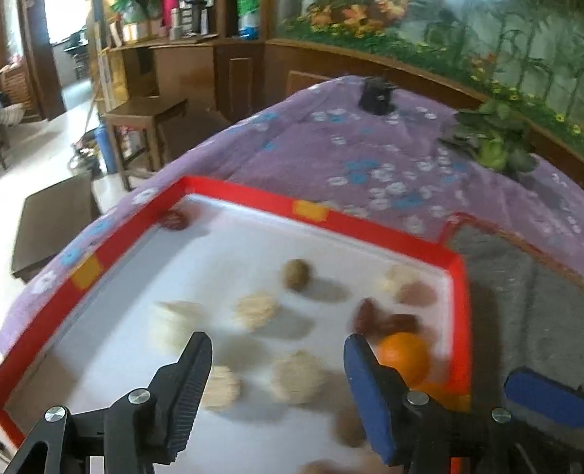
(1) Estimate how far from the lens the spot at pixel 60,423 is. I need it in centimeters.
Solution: Roughly 4.9 centimetres from the viewpoint.
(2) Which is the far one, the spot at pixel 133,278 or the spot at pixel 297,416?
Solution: It would be the spot at pixel 133,278.
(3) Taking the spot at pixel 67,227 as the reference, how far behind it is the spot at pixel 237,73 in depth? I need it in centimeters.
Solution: 71.3 centimetres farther.
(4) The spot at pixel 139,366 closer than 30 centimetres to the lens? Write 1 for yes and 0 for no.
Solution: 1
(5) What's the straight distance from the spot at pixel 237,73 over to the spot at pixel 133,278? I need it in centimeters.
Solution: That's roughly 139.9 centimetres.
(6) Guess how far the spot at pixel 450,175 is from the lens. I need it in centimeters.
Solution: Approximately 37.2 centimetres.
